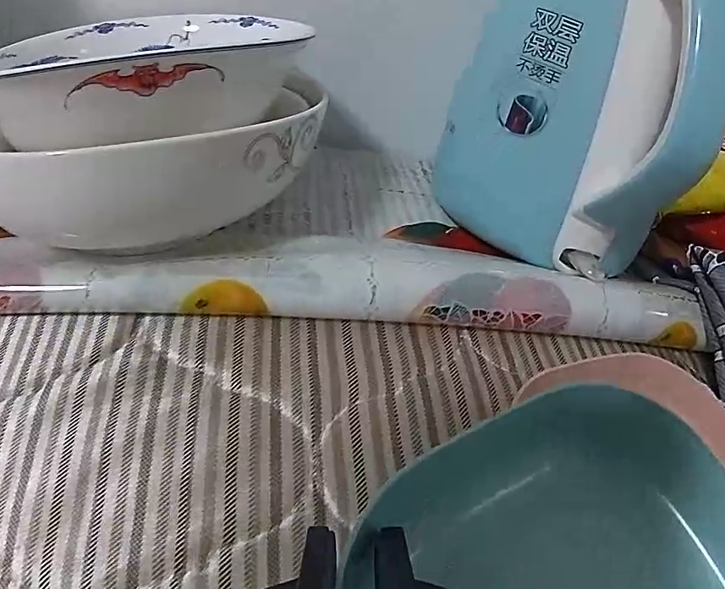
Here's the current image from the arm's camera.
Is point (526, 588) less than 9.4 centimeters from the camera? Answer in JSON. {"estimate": false}
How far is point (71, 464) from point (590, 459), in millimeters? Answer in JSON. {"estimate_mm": 185}
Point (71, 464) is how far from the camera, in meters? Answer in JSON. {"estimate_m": 0.161}
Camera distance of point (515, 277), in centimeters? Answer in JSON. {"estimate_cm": 24.2}
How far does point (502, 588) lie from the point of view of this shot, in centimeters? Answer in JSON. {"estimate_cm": 13.7}
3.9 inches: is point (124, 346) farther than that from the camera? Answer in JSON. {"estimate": true}
